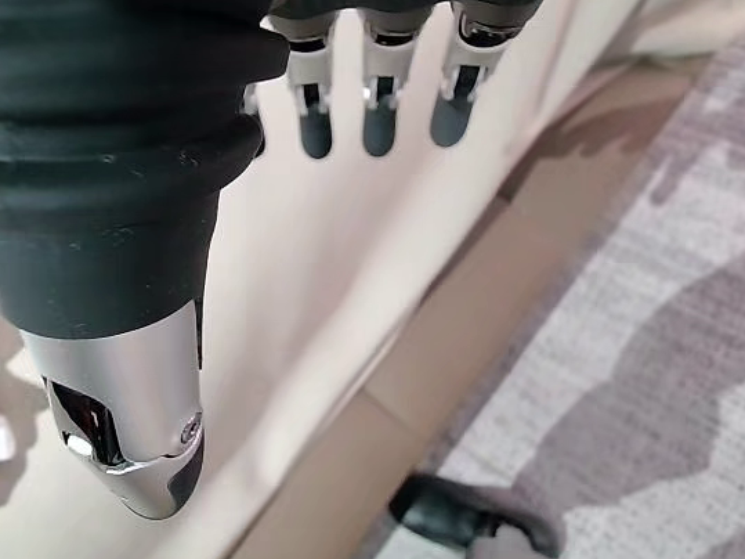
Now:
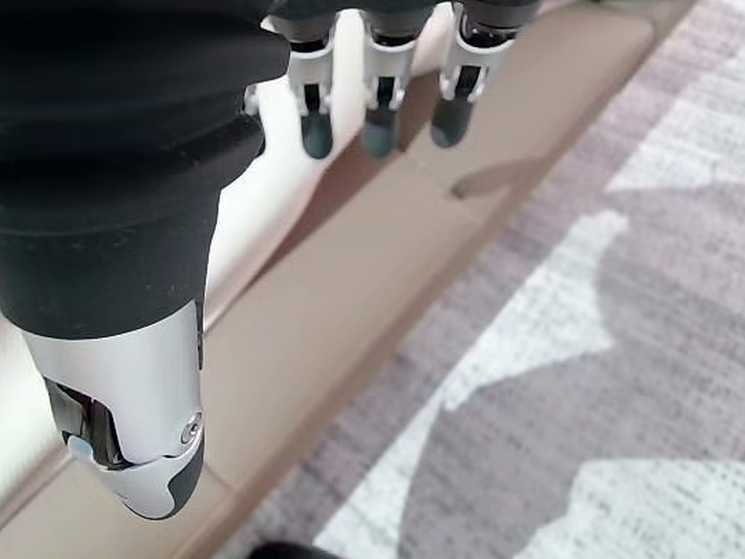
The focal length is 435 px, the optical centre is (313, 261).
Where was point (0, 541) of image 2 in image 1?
[301, 476]
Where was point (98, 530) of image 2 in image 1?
[354, 466]
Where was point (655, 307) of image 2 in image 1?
[692, 282]
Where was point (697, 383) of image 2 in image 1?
[726, 340]
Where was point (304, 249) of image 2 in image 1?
[449, 287]
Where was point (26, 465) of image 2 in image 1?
[313, 433]
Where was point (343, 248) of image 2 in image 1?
[475, 284]
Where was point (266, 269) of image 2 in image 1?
[426, 302]
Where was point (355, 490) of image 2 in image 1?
[464, 435]
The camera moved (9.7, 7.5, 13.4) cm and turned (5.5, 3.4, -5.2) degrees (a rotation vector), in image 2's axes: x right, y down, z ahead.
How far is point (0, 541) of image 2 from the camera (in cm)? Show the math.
Same point in image 1: (301, 476)
Lens distortion: small
Without the rotation = (301, 476) rotated by (-5.5, -3.4, 5.2) degrees = (251, 529)
Disparity in x = 251 - 0 = 251 px
Pixels from centre = 251 - 313 = -62 px
Depth = (focal length * move right - pixels from centre * move ahead) / disparity = (435 * 9.7 - (-62) * 13.4) / 251 = (4219.5 - (-830.8)) / 251 = 5050.3 / 251 = 20.1 cm
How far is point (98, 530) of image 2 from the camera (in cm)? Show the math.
Same point in image 1: (354, 466)
Lens distortion: small
Without the rotation = (354, 466) rotated by (-5.5, -3.4, 5.2) degrees = (308, 521)
Disparity in x = 308 - 98 = 210 px
Pixels from centre = 308 - 313 = -5 px
Depth = (focal length * move right - pixels from centre * move ahead) / disparity = (435 * 9.7 - (-5) * 13.4) / 210 = (4219.5 - (-67)) / 210 = 4286.5 / 210 = 20.4 cm
